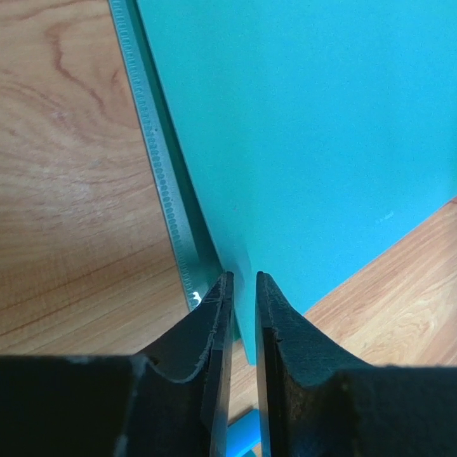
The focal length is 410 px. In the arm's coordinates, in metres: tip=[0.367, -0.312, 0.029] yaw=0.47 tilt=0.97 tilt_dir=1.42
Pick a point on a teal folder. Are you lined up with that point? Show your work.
Teal folder: at (334, 96)
Where the gripper would land if lowered straight down: (218, 276)
Gap right in the image ≈ 0.061 m
Gap up in the image ≈ 0.076 m
Image right, in the arm's axes = (cos(yaw), sin(yaw)) = (cos(0.47), sin(0.47)) = (0.892, 0.453)
Image up, in the arm's axes = (-sin(yaw), cos(yaw)) = (-0.453, 0.892)
Move = gap right · image right + gap up · image up = 0.061 · (0.892, 0.453) + 0.076 · (-0.453, 0.892) = (0.020, 0.095) m
Goal = tip + move = (0.367, -0.312) + (0.020, 0.095) = (0.387, -0.217) m
Length of the move = √(0.020² + 0.095²) = 0.097 m
Lined up (within 0.02 m)? 0.097 ≥ 0.02, so no
